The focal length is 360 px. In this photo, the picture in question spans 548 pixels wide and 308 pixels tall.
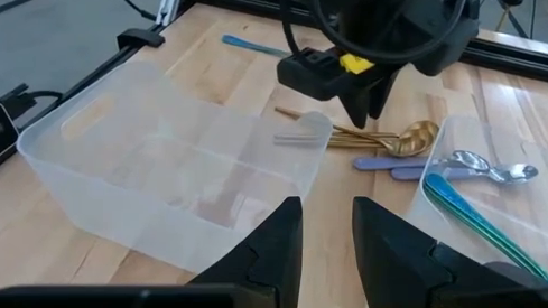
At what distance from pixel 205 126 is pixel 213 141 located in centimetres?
2.6

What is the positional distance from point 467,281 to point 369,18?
24.8 cm

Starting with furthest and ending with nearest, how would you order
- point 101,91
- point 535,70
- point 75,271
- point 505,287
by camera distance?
point 535,70, point 101,91, point 75,271, point 505,287

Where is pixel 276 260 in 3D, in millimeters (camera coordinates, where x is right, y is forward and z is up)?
(1, 68, -20)

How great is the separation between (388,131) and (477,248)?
168 mm

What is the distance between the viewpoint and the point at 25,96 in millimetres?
364

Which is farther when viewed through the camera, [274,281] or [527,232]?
[527,232]

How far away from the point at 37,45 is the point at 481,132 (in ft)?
7.376

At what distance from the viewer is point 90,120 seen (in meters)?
0.396

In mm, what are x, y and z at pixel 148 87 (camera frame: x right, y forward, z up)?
(-125, 372, 67)

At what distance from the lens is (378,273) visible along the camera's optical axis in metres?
0.086

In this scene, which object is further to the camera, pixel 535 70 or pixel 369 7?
pixel 535 70

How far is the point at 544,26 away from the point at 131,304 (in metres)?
4.300

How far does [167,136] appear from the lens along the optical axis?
1.266 ft

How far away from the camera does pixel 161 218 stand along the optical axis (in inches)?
9.53

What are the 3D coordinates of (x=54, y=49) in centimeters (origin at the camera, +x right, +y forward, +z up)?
(-116.0, 197.9, 55.4)

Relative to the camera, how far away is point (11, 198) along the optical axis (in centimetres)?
31.2

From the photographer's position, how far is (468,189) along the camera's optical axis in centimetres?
37.0

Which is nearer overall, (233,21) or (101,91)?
(101,91)

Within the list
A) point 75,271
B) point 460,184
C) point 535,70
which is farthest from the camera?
point 535,70

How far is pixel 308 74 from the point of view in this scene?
269 millimetres

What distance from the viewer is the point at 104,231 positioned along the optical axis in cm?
28.8

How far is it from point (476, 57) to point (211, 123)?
0.473 metres
